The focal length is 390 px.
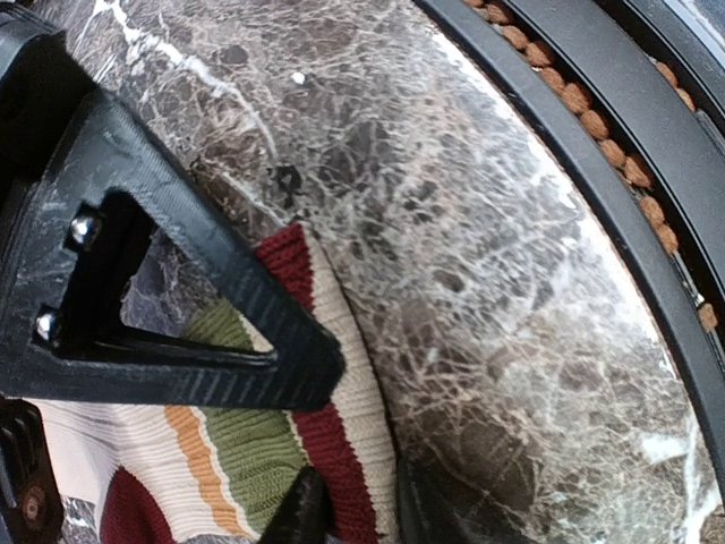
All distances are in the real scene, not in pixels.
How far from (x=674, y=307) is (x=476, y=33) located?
0.086 meters

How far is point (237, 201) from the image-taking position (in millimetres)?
115

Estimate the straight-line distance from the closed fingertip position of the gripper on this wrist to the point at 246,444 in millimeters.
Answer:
35

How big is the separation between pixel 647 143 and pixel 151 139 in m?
0.109

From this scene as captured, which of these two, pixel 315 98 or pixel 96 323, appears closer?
pixel 96 323

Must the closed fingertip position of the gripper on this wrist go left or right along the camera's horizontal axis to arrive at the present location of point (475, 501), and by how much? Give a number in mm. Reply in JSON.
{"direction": "right", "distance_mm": 30}

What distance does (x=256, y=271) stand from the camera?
7.5 cm

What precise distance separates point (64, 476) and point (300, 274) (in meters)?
0.213

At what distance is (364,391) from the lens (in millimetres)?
92

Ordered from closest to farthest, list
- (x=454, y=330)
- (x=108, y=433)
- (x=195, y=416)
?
(x=454, y=330) → (x=195, y=416) → (x=108, y=433)

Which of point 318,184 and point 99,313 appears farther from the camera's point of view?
point 318,184

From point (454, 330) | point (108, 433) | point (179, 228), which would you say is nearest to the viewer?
point (179, 228)

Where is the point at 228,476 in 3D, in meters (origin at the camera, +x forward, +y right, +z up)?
(0.106, -0.039, -0.063)

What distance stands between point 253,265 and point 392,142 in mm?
49

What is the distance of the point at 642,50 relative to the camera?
0.073 meters

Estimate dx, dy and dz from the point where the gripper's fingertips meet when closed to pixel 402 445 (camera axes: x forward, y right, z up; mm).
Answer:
(3, 11, 8)

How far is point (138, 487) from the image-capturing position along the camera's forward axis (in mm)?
127

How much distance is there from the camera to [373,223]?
0.324 feet

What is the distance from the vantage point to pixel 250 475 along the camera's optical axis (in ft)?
0.330

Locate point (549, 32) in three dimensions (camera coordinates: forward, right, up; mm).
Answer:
(79, 52, 63)

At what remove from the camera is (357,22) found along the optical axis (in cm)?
10.0

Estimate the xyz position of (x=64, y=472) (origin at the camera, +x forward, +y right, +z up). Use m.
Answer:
(0.165, -0.171, -0.118)

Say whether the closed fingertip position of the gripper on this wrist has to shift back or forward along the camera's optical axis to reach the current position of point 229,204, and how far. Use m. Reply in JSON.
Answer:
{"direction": "forward", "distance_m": 0.024}

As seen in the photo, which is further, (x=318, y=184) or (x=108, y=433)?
(x=108, y=433)

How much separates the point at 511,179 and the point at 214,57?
0.365ft

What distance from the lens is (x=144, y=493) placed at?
0.126 meters
